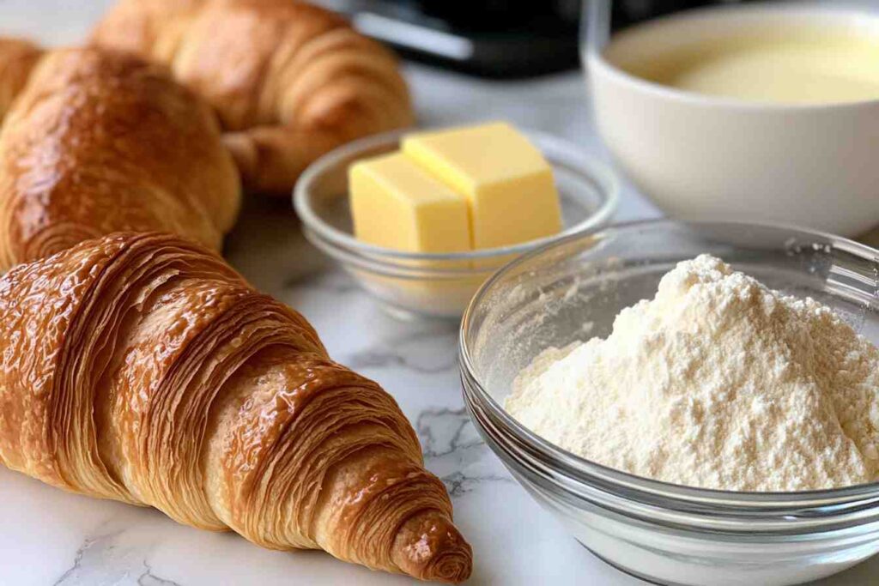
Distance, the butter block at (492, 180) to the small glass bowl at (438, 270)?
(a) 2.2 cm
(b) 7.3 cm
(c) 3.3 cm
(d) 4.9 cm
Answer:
(c)
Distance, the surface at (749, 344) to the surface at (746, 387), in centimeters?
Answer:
1.1 cm
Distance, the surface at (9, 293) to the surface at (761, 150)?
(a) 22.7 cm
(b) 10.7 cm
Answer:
(a)
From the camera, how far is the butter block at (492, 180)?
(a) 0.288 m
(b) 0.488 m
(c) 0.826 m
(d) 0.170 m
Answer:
(b)
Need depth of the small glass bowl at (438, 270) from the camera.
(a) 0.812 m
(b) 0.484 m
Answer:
(b)
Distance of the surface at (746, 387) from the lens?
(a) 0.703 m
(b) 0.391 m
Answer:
(b)
